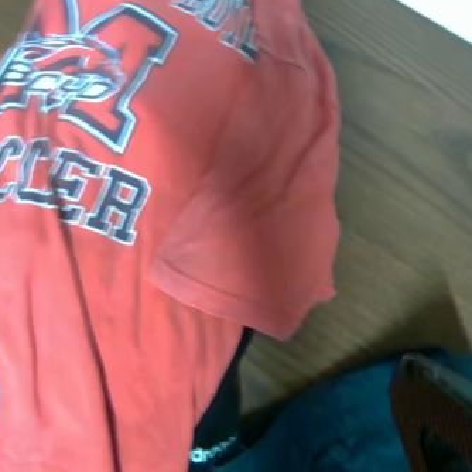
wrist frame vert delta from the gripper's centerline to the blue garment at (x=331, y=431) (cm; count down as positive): 20.0
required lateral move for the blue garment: right
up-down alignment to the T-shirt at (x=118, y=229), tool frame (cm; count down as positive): 7.4
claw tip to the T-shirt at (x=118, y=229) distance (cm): 22.8
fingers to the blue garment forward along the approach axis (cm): 14.9
